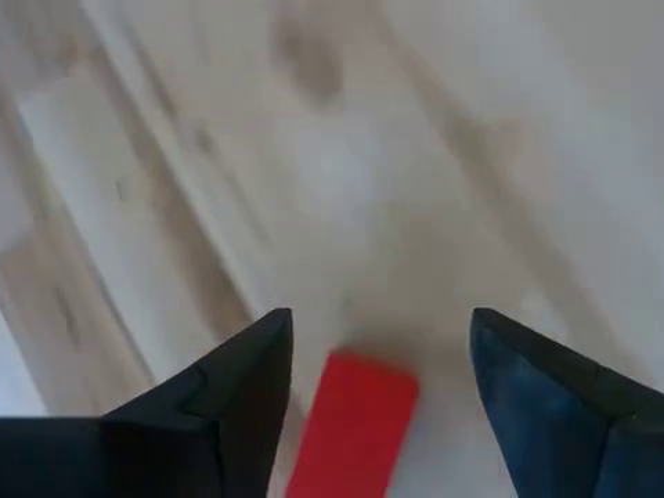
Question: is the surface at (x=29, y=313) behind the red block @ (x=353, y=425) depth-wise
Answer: Yes.

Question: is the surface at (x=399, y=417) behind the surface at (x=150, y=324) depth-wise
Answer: No.

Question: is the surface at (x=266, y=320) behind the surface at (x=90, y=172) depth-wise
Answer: No.

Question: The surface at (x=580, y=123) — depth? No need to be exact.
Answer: About 6 inches.

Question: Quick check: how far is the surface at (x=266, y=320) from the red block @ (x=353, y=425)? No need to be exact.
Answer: About 3 inches.

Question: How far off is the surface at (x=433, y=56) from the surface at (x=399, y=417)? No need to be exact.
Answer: About 5 inches.

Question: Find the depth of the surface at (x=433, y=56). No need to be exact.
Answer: About 6 inches.

